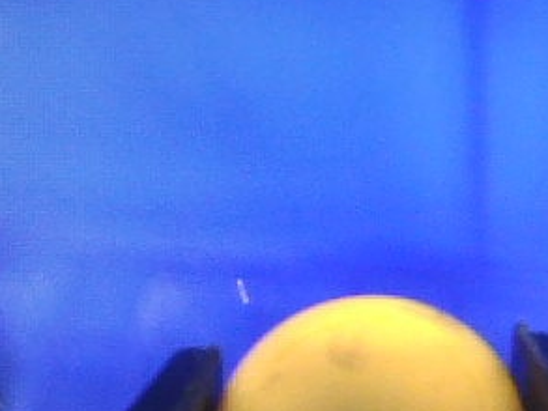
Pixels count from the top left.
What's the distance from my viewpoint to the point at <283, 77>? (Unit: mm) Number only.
148
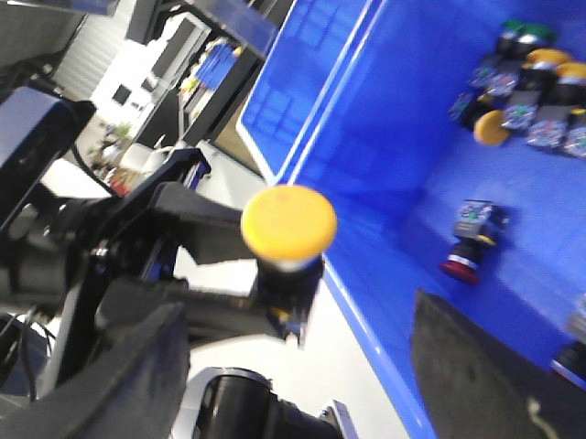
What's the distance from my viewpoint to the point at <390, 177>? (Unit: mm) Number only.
547
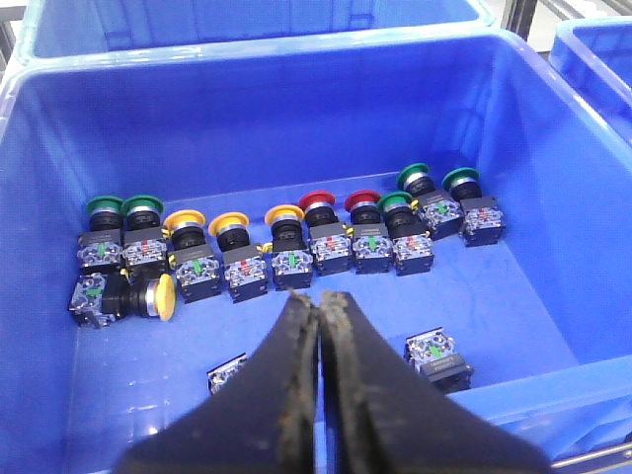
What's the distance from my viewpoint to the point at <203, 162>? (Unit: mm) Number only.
469
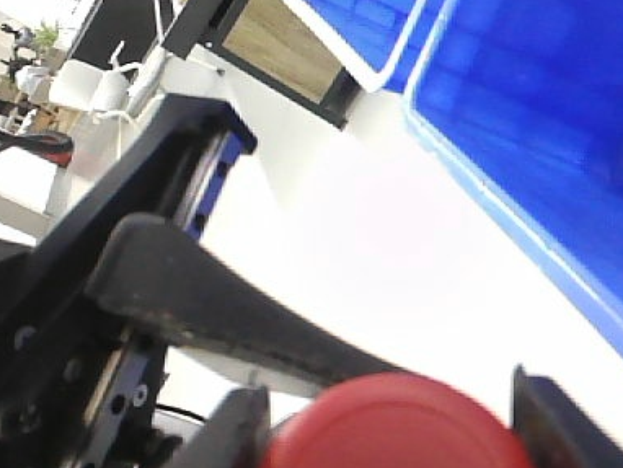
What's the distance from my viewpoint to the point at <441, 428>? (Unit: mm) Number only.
101
